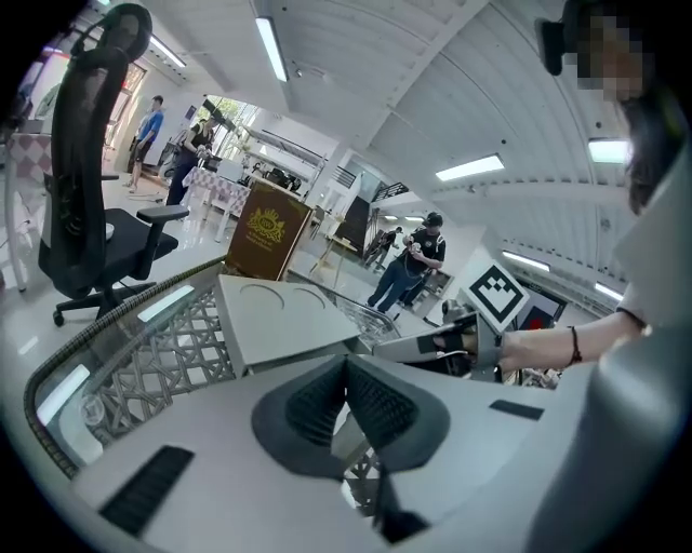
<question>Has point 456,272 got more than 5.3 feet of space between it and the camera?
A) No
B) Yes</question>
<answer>B</answer>
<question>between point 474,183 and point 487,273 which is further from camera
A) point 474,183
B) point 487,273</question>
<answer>A</answer>
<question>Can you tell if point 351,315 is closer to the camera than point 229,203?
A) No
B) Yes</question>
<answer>B</answer>
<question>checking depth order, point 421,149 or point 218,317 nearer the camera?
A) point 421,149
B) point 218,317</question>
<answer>B</answer>
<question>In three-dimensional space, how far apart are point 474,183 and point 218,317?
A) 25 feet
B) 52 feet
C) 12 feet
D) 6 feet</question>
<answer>C</answer>
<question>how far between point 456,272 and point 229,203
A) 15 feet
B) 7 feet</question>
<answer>A</answer>
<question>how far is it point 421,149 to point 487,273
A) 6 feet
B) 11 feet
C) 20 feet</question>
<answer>B</answer>
